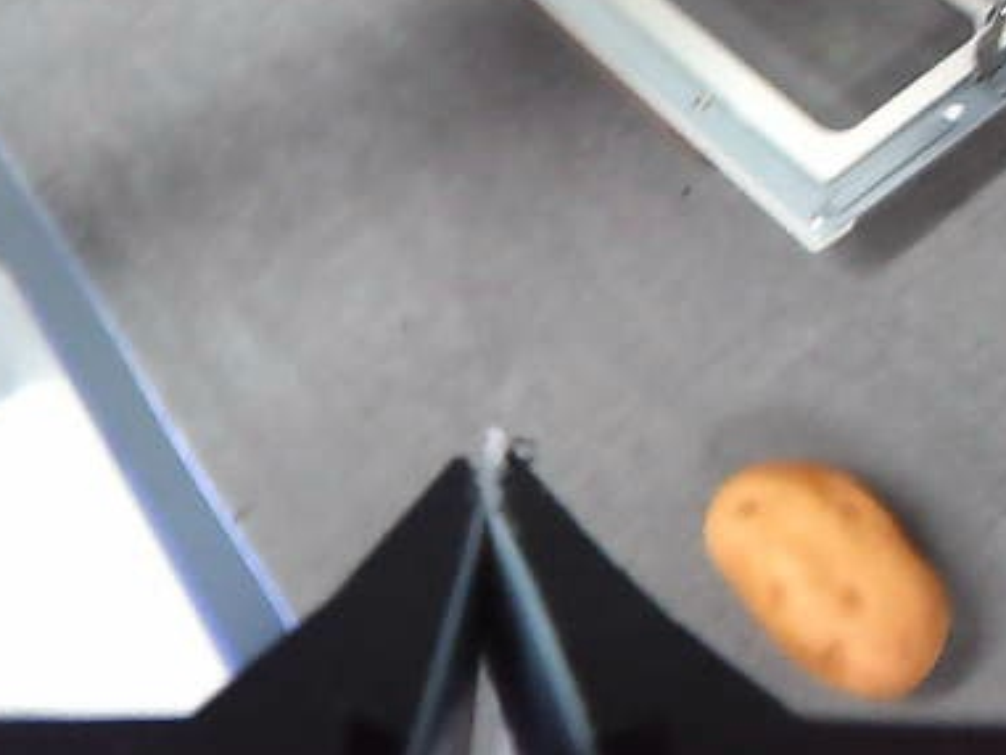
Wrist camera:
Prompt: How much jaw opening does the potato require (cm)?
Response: approx. 6.0 cm

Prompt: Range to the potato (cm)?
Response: approx. 40.7 cm

